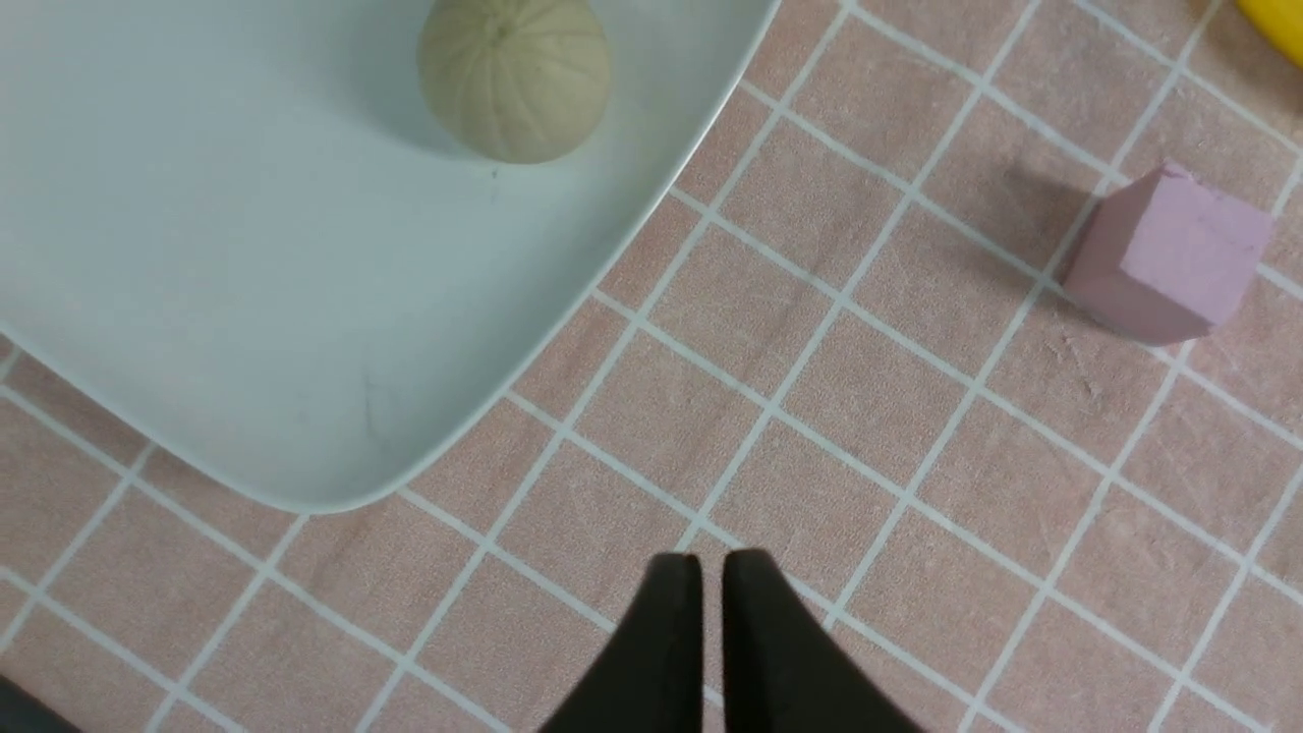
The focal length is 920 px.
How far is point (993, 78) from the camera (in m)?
0.294
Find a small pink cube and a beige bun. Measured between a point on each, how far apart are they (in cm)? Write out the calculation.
Small pink cube: at (1166, 254), depth ≈ 25.4 cm
Beige bun: at (515, 75), depth ≈ 23.7 cm
Difference across the image ≈ 18.1 cm
Depth difference = 25.4 - 23.7 = 1.7 cm
Distance = sqrt(difference across the image^2 + depth difference^2) = sqrt(18.1^2 + 1.7^2) = 18.2 cm
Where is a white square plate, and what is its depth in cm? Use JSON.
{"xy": [253, 337], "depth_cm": 27.4}
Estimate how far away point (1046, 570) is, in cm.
27.9
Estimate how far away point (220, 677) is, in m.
0.270
